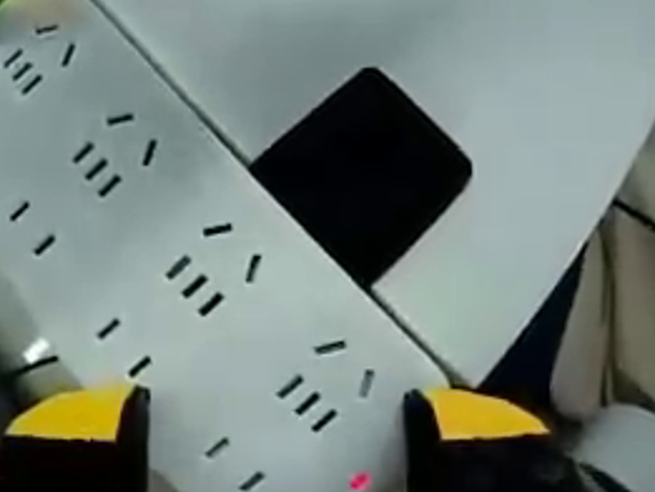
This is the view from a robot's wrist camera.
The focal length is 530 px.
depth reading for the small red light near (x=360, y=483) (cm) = 13
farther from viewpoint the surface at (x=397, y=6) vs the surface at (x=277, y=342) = surface at (x=397, y=6)
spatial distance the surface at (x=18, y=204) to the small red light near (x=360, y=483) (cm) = 12
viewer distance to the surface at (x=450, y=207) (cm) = 16
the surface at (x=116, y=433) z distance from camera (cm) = 8
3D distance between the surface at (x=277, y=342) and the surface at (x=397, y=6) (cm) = 12
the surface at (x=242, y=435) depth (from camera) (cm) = 13
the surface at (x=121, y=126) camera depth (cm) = 14
